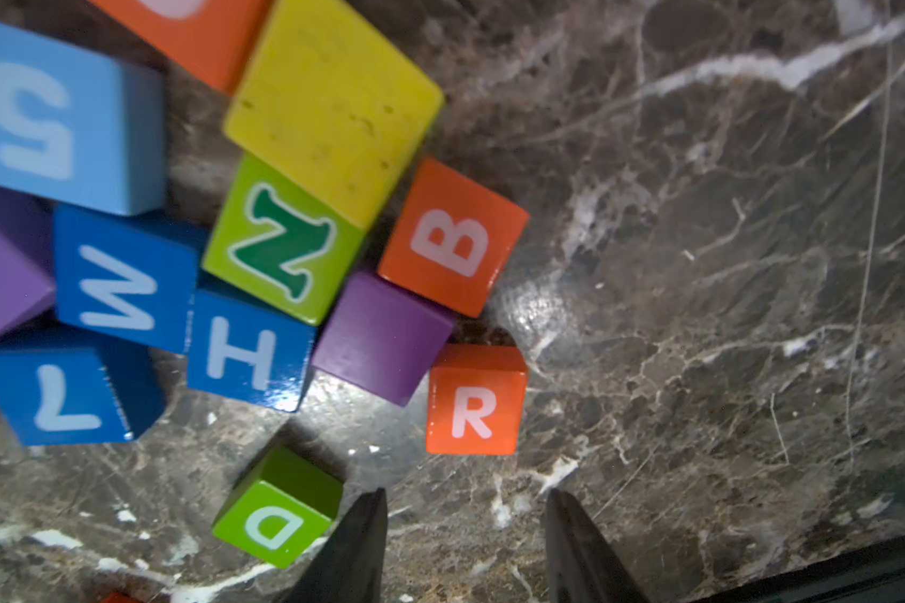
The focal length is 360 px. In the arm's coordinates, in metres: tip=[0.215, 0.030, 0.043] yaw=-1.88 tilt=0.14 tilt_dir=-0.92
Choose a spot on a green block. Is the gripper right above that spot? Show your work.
Green block: pixel (278, 512)
Going straight down, the gripper lands at: (460, 449)
Error right in the image ≈ -0.060 m
Error up in the image ≈ -0.021 m
Image right, in the arm's axes = (cos(yaw), sin(yaw)) = (cos(-1.88), sin(-1.88)) = (-0.304, -0.953)
Image up, in the arm's axes = (-sin(yaw), cos(yaw)) = (0.953, -0.304)
Move = error right × image right + error up × image up = -0.060 × (-0.304, -0.953) + (-0.021) × (0.953, -0.304) = (-0.002, 0.064) m
Target = tip + move = (0.215, 0.030) + (-0.002, 0.064) = (0.213, 0.094) m
Length of the move = √((-0.002)² + 0.064²) = 0.064 m
Lined up (within 0.02 m)? 0.064 ≥ 0.02, so no
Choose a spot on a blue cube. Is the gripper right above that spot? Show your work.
Blue cube: pixel (128, 263)
Going straight down, the gripper lands at: (460, 449)
Error right in the image ≈ -0.081 m
Error up in the image ≈ 0.058 m
Image right, in the arm's axes = (cos(yaw), sin(yaw)) = (cos(-1.88), sin(-1.88)) = (-0.304, -0.953)
Image up, in the arm's axes = (-sin(yaw), cos(yaw)) = (0.953, -0.304)
Move = error right × image right + error up × image up = -0.081 × (-0.304, -0.953) + 0.058 × (0.953, -0.304) = (0.080, 0.060) m
Target = tip + move = (0.215, 0.030) + (0.080, 0.060) = (0.295, 0.090) m
Length of the move = √(0.080² + 0.060²) = 0.100 m
Lined up (within 0.02 m)? 0.100 ≥ 0.02, so no
